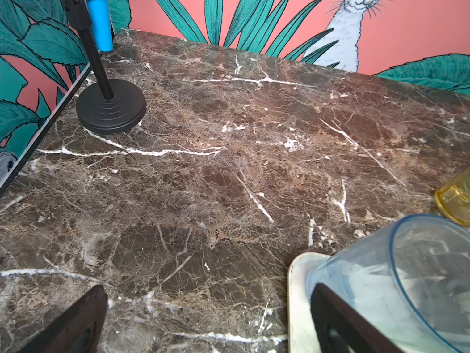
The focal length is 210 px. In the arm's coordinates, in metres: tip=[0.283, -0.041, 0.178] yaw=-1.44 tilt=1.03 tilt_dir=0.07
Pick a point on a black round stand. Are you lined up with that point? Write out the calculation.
Black round stand: pixel (108, 117)
Going straight down, the gripper lands at: (189, 309)
Error right in the picture: about -0.142 m
Error up in the picture: about 0.250 m
Picture right, in the arm's axes = (cos(yaw), sin(yaw)) = (cos(-1.44), sin(-1.44)) = (0.130, -0.991)
Picture up, in the arm's axes = (-sin(yaw), cos(yaw)) = (0.991, 0.130)
Move = error right * picture right + error up * picture up = -0.142 * (0.130, -0.991) + 0.250 * (0.991, 0.130) = (0.229, 0.173) m
Target = tip + move = (0.283, -0.041) + (0.229, 0.173) = (0.512, 0.132) m
Length of the move = sqrt(0.229^2 + 0.173^2) = 0.287 m
Lined up (within 0.02 m)? 0.287 >= 0.02, so no
